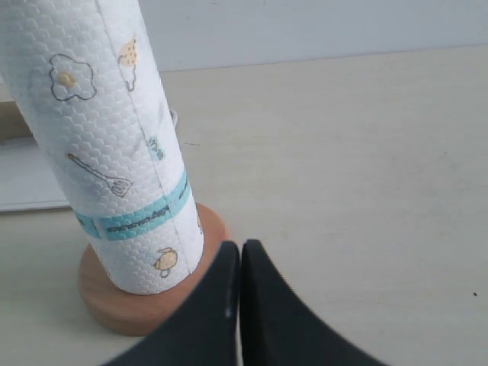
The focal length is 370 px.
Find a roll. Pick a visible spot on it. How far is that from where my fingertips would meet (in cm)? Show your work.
Where the fingertips would meet: pixel (241, 267), depth ≈ 12.0 cm
Roll: pixel (115, 146), depth ≈ 18.9 cm
Ahead = object depth − fingertip depth = 18.9 − 12.0 = 6.9 cm
Right of the fingertips ≈ -6.3 cm
Down from the fingertips ≈ -4.3 cm
Total distance = √(ahead² + right² + down²) = √(6.9² + (-6.3)² + (-4.3)²) = 10.3 cm
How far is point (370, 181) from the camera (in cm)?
38.5
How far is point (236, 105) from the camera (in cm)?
55.1
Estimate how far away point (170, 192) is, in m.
0.226
